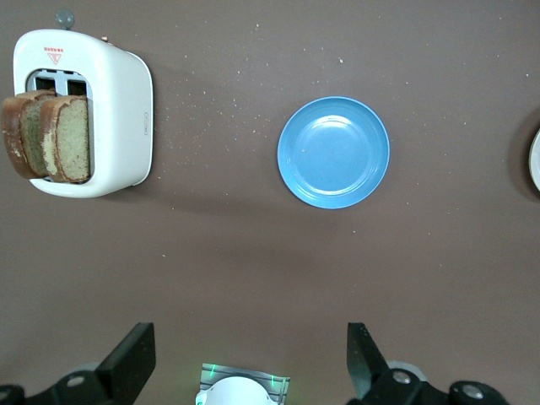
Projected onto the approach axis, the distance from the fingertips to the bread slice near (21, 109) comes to 22.4 cm.
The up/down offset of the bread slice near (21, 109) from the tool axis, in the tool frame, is 15.5 cm up.
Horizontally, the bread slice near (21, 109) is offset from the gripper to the left.
